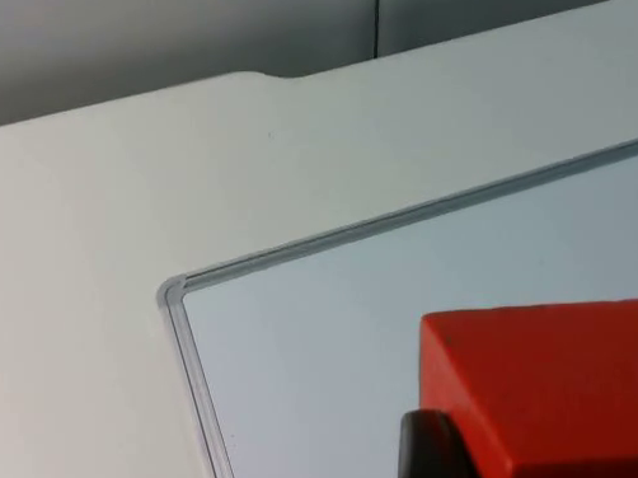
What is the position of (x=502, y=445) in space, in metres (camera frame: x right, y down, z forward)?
(0.022, 0.025, 0.094)

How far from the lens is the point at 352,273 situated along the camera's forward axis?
0.57 metres

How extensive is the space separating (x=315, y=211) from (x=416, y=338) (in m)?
0.14

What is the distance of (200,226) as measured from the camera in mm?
612

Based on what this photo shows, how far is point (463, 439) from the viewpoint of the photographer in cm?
10.3

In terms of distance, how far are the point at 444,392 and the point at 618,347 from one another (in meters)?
0.03

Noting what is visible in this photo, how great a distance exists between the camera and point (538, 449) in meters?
0.09

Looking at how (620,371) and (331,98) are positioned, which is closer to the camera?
(620,371)

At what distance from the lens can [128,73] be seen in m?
0.76

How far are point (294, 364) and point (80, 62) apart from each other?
1.263 feet

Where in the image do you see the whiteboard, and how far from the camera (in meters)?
(329, 345), 0.532 meters

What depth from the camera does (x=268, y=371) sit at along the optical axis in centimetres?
52.0

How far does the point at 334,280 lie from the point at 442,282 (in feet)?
0.26

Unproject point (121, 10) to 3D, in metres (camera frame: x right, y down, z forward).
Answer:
(-0.177, -0.204, 0.707)

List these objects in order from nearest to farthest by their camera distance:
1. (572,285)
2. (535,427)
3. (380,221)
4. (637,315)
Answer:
(535,427)
(637,315)
(572,285)
(380,221)

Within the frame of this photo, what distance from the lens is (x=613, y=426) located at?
0.312 ft

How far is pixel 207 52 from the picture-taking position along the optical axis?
0.77 metres

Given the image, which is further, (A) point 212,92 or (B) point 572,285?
(A) point 212,92

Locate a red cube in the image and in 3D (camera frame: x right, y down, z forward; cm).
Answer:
(571, 370), at (3.5, 1.8, 10.9)
